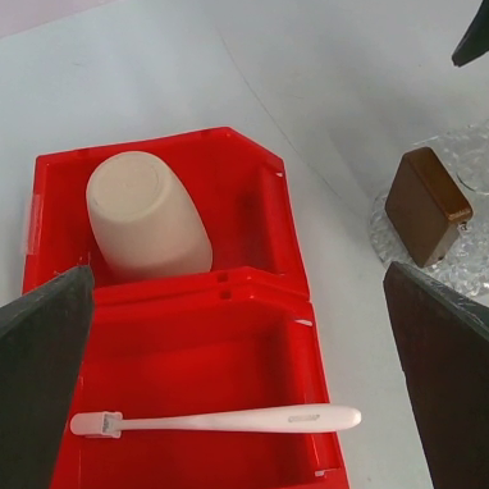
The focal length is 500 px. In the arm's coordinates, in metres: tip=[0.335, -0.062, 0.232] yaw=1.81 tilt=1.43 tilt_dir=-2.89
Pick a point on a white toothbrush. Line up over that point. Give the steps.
White toothbrush: pixel (301, 417)
Where the gripper would land: (267, 400)
Gap right in the picture ≈ 0.019 m
Gap up in the picture ≈ -0.012 m
Picture right, in the arm's axes = (cos(yaw), sin(yaw)) = (cos(1.81), sin(1.81)) = (-0.237, 0.972)
Picture up, in the arm's axes = (-sin(yaw), cos(yaw)) = (-0.972, -0.237)
Move = gap right * picture right + gap up * picture up = 0.019 * (-0.237, 0.972) + (-0.012) * (-0.972, -0.237) = (0.007, 0.021) m
Target = tip + move = (0.335, -0.062) + (0.007, 0.021) = (0.342, -0.041) m
Length of the move = sqrt(0.007^2 + 0.021^2) = 0.022 m
Lined up to begin with (within 0.02 m)? 0.022 >= 0.02, so no
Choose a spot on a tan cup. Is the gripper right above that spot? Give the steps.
Tan cup: pixel (145, 219)
Where the gripper would land: (267, 400)
Gap right in the picture ≈ -0.075 m
Gap up in the picture ≈ 0.107 m
Picture right, in the arm's axes = (cos(yaw), sin(yaw)) = (cos(1.81), sin(1.81)) = (-0.237, 0.972)
Picture up, in the arm's axes = (-sin(yaw), cos(yaw)) = (-0.972, -0.237)
Move = gap right * picture right + gap up * picture up = -0.075 * (-0.237, 0.972) + 0.107 * (-0.972, -0.237) = (-0.086, -0.098) m
Target = tip + move = (0.335, -0.062) + (-0.086, -0.098) = (0.249, -0.160) m
Length of the move = sqrt((-0.086)^2 + (-0.098)^2) = 0.130 m
Lined up (within 0.02 m)? 0.130 >= 0.02, so no
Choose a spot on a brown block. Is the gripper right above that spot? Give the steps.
Brown block: pixel (426, 206)
Where the gripper would land: (267, 400)
Gap right in the picture ≈ 0.111 m
Gap up in the picture ≈ 0.122 m
Picture right, in the arm's axes = (cos(yaw), sin(yaw)) = (cos(1.81), sin(1.81)) = (-0.237, 0.972)
Picture up, in the arm's axes = (-sin(yaw), cos(yaw)) = (-0.972, -0.237)
Move = gap right * picture right + gap up * picture up = 0.111 * (-0.237, 0.972) + 0.122 * (-0.972, -0.237) = (-0.145, 0.079) m
Target = tip + move = (0.335, -0.062) + (-0.145, 0.079) = (0.190, 0.017) m
Length of the move = sqrt((-0.145)^2 + 0.079^2) = 0.165 m
Lined up (within 0.02 m)? 0.165 >= 0.02, so no
